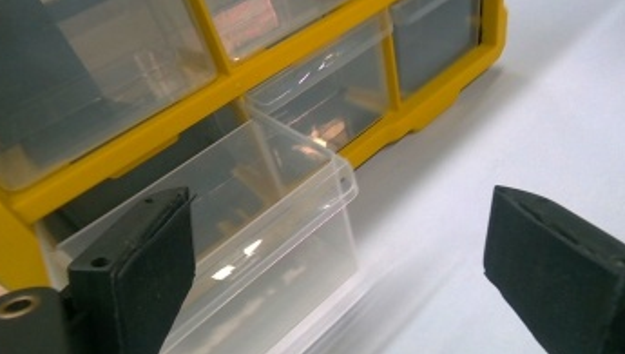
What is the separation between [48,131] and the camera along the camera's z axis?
170 millimetres

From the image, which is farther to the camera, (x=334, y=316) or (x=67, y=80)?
(x=334, y=316)

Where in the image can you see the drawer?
(261,215)

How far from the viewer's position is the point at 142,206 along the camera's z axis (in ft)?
0.289

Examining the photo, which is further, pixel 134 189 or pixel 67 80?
pixel 134 189

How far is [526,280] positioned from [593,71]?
0.333 m

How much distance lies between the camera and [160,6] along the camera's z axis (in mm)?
182

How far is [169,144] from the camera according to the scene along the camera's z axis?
0.207m

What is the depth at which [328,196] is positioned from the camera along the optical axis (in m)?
0.157

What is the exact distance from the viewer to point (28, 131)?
0.165 metres

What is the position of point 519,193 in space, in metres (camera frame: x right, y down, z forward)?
(0.046, 0.004, 0.089)

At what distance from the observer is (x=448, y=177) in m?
0.284

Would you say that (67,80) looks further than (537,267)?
Yes

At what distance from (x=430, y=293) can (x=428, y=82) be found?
0.185 m

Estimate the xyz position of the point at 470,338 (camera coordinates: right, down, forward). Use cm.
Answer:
(7.9, 8.1, 19.7)

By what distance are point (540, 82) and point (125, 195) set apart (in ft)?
1.100

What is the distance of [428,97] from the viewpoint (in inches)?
12.66

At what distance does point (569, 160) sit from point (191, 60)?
0.249 meters
